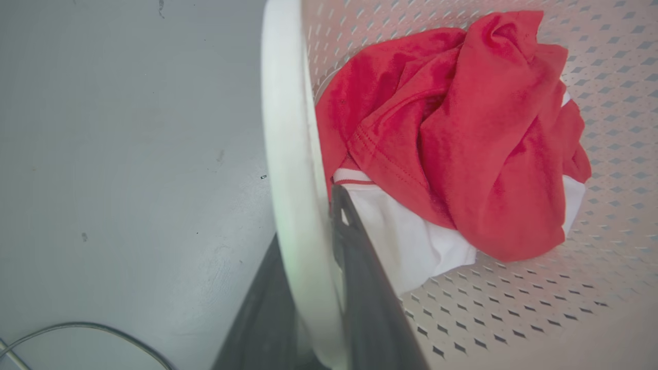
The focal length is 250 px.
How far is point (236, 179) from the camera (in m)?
0.206
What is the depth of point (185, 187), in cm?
20.0
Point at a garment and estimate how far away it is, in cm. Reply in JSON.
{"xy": [444, 118], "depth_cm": 16.2}
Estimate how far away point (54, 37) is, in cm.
19.6
